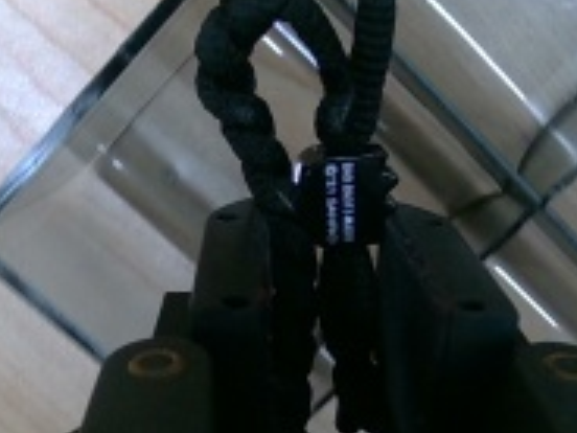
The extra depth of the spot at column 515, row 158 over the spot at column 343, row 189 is 0.044 m.
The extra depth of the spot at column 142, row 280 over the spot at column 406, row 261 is 0.058 m.
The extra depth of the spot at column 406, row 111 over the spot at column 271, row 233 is 0.042 m.
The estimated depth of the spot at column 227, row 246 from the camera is 0.087 m.
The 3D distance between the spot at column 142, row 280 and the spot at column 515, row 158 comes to 0.079 m.
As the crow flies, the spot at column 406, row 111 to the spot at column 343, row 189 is 0.048 m.
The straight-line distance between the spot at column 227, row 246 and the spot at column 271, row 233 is 0.007 m.
